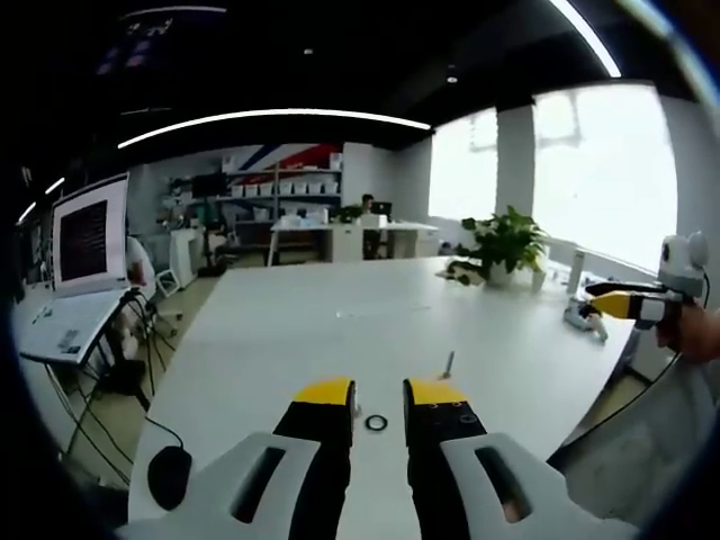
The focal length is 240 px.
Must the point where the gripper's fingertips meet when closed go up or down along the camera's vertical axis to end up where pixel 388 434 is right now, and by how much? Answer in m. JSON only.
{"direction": "down", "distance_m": 0.182}

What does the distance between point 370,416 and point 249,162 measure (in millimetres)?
5604

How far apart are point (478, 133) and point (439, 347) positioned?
3.62 metres

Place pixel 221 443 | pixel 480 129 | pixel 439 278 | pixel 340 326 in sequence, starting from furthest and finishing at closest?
1. pixel 480 129
2. pixel 439 278
3. pixel 340 326
4. pixel 221 443

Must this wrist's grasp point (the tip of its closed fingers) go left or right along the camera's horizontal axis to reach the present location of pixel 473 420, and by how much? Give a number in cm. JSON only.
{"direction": "right", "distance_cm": 3.8}

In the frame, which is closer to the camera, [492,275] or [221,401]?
[221,401]

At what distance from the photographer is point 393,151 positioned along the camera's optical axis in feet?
17.47

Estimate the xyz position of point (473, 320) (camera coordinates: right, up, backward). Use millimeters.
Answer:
(286, -128, -659)

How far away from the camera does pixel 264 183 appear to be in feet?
14.68

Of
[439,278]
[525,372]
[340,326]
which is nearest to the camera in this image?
[525,372]

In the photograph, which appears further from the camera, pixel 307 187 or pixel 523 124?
pixel 307 187

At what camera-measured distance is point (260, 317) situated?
60.6 cm

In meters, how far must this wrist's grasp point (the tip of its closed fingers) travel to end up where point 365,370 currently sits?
0.34

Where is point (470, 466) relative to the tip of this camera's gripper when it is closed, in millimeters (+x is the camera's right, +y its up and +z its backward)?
(29, -2, 77)

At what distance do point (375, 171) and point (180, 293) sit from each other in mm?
4736

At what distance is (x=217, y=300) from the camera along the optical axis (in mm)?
674

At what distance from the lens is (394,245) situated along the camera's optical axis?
4.08 m

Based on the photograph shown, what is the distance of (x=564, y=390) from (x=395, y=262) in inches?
40.60

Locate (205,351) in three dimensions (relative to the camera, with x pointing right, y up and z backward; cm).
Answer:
(-39.2, -17.1, -42.4)

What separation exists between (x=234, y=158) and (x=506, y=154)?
5.22 m

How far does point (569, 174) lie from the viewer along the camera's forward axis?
1.73m

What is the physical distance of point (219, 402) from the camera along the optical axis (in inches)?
11.93

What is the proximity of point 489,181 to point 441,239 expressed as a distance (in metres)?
1.41

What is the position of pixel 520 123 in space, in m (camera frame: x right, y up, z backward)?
(1.775, 1.898, -2.089)

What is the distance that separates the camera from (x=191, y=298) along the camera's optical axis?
237.3 cm

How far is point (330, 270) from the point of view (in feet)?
3.52

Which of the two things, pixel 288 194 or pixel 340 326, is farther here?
pixel 288 194
